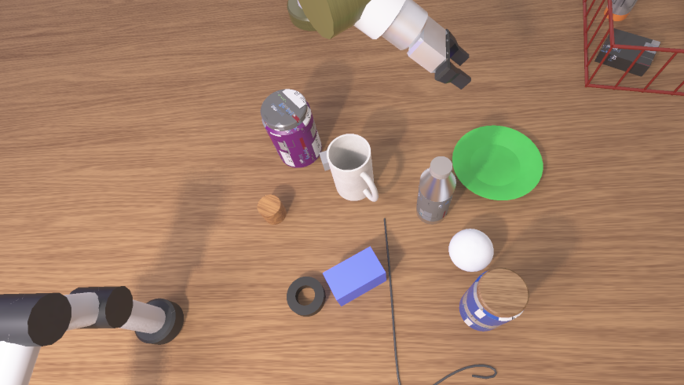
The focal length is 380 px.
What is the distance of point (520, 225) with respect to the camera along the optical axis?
2.114 feet

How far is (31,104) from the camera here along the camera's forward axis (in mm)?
913

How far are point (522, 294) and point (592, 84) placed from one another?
50.5cm

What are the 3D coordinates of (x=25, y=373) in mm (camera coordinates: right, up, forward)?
(-324, -185, 393)

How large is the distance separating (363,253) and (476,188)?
0.770 ft

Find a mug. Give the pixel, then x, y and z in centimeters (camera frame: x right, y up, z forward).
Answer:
(352, 158), at (1.8, 6.2, 69.8)

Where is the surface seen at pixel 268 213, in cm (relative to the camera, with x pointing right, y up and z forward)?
(-12.7, -3.6, 66.5)

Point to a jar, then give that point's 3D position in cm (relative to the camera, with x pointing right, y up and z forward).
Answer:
(494, 299), at (18.3, -12.9, 46.2)

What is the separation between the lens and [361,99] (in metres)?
0.799

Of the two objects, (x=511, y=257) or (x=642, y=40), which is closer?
(x=511, y=257)

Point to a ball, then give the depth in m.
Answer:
(470, 250), 0.572 m

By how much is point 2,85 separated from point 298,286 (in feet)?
3.072

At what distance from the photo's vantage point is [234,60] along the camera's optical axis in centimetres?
89.4

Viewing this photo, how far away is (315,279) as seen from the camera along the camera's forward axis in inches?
24.72

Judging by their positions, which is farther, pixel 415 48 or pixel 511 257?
pixel 511 257

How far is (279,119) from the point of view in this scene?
629mm

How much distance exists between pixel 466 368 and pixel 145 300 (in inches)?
21.20

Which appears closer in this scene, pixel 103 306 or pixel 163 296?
pixel 103 306

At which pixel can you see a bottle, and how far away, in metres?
(436, 191), 0.557 metres

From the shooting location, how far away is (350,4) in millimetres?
457

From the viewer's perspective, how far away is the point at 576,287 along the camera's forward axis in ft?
1.943
